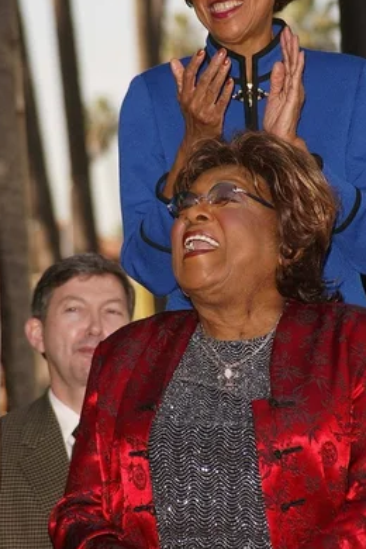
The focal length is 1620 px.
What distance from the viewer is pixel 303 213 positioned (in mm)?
4277

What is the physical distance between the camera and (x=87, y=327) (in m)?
5.90

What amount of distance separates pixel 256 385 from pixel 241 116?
0.91 meters

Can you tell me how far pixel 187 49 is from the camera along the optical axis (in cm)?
5474

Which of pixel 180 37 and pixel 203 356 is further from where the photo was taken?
pixel 180 37

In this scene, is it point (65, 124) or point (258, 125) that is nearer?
point (258, 125)

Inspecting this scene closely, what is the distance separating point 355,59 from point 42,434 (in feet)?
5.69

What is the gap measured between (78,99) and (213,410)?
18.3 meters

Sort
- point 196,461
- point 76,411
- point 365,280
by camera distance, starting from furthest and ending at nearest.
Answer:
point 365,280 → point 76,411 → point 196,461

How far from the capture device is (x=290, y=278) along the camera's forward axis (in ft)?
14.1

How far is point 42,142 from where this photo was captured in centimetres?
2263

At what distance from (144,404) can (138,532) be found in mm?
325

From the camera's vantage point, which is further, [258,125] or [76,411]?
[76,411]

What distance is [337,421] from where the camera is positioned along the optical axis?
13.2 ft

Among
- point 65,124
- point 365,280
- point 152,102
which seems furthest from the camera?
point 65,124

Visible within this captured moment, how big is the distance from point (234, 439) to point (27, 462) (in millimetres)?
1548

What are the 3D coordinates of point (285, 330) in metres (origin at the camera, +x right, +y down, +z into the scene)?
(0.27, 0.15, 4.25)

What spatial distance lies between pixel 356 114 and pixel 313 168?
39cm

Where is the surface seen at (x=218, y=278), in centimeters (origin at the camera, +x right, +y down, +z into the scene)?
(9, 1, 420)

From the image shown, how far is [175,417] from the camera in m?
4.14

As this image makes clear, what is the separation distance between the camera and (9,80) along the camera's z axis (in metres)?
8.29

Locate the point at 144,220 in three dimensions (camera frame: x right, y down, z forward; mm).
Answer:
(-109, -153, 4588)

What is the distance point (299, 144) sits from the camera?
443 centimetres
